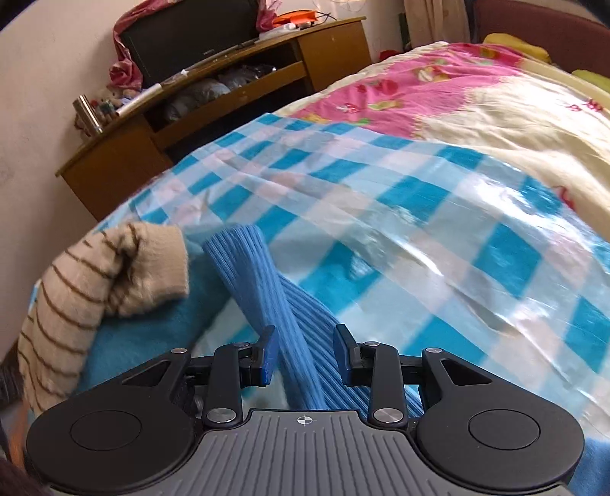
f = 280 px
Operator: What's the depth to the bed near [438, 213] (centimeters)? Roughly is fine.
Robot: The depth is 25 cm.
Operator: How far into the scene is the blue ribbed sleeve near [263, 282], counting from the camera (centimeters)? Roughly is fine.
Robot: The blue ribbed sleeve near [263, 282] sits about 22 cm away.
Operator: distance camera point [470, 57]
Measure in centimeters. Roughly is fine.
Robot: That's 61 cm.
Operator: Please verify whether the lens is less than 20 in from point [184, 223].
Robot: yes
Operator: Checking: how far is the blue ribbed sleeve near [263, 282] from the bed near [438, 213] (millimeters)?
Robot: The distance is about 175 mm.
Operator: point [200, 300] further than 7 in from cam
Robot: yes
